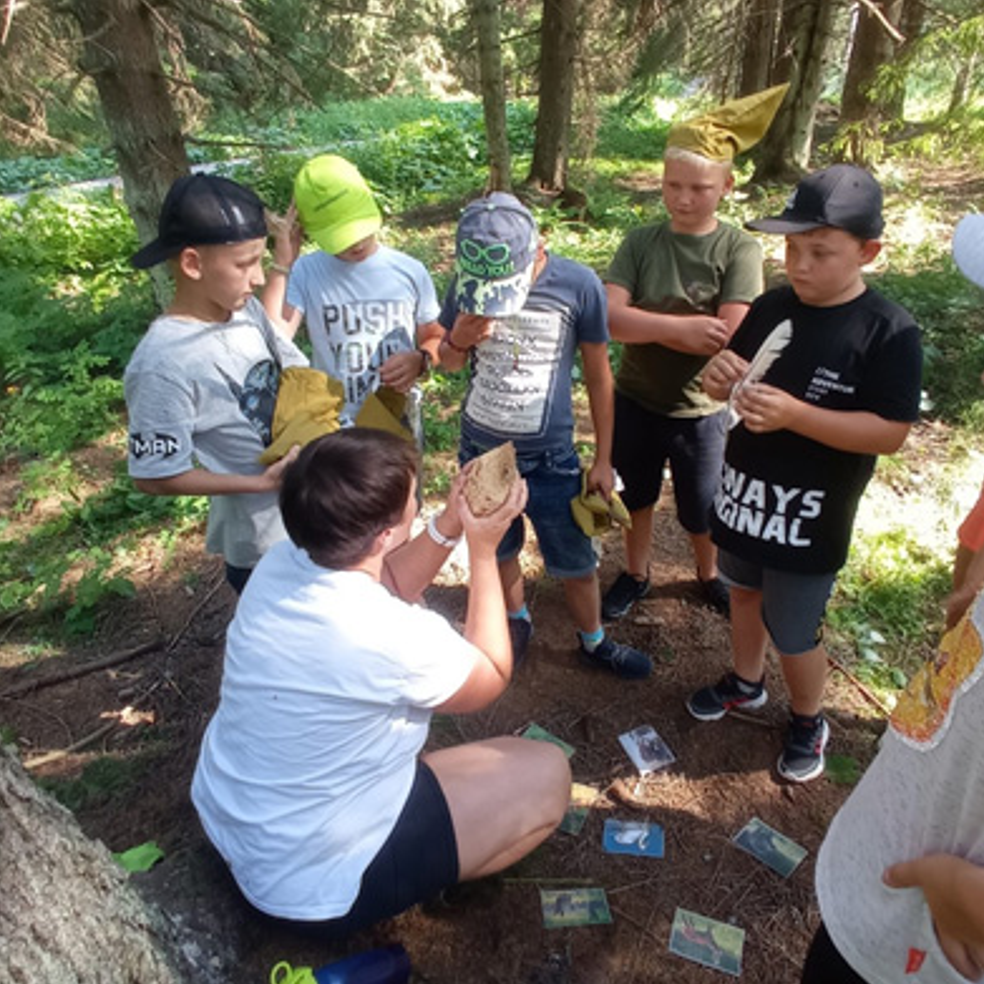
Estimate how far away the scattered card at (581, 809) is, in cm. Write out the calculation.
Endpoints: (588, 785), (571, 835)
Real size: about 18.9 cm
Size in the image = sqrt((588 - 571)^2 + (835 - 785)^2) = 53 px
Focal length: about 730 px
Depth = focal length * real size / size in the image = 730 * 18.9 / 53 = 260.3 cm
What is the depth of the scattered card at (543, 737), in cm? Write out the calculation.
Endpoints: (520, 729), (574, 754)
Real size: about 23.9 cm
Size in the image = sqrt((574 - 520)^2 + (754 - 729)^2) = 60 px
Depth = focal length * real size / size in the image = 730 * 23.9 / 60 = 290.8 cm
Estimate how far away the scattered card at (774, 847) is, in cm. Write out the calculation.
Endpoints: (740, 828), (798, 867)
Real size: about 23.7 cm
Size in the image = sqrt((798 - 740)^2 + (867 - 828)^2) = 70 px
Depth = focal length * real size / size in the image = 730 * 23.7 / 70 = 247.2 cm
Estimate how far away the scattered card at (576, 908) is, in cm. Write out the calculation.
Endpoints: (541, 909), (609, 905)
Real size: about 21.3 cm
Size in the image = sqrt((609 - 541)^2 + (909 - 905)^2) = 68 px
Depth = focal length * real size / size in the image = 730 * 21.3 / 68 = 228.7 cm
